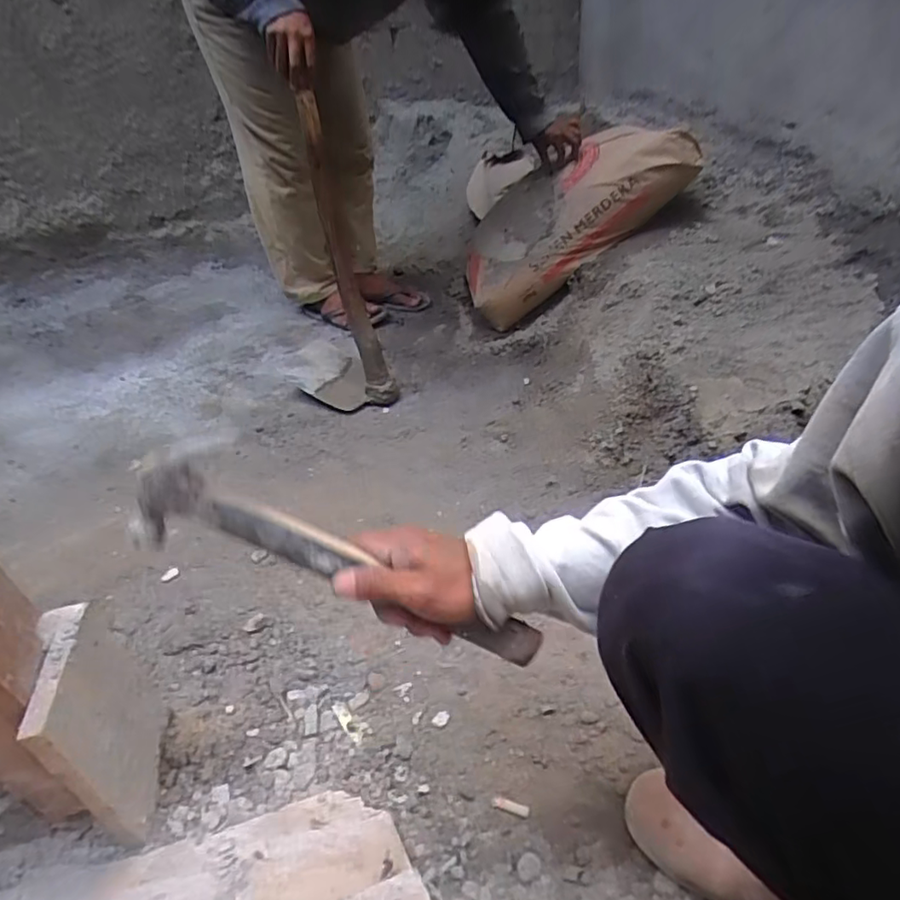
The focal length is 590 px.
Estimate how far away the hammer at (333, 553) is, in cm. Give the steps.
Edge pixels: (137, 504), (541, 634)
Real span parallel to the image plane ≈ 30.5 cm
Span in the image = √((541 − 137)² + (634 − 504)²) = 424 px
Distance from the camera = focal length × real span / span in the image = 590 × 30.5 / 424 = 42.4 cm
